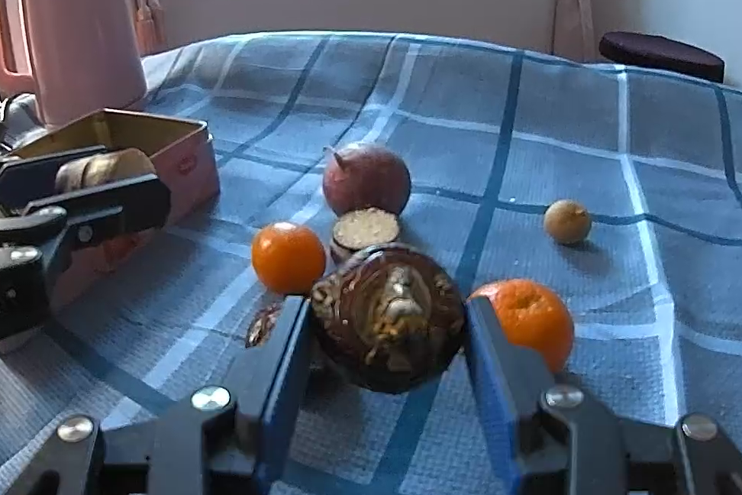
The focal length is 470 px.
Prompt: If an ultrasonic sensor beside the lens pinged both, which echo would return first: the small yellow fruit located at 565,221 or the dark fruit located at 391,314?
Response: the dark fruit

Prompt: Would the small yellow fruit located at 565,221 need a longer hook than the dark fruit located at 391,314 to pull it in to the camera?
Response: yes

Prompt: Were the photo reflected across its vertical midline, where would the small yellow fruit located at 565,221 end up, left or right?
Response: left

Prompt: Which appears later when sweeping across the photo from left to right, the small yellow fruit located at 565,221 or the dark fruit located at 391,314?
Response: the small yellow fruit

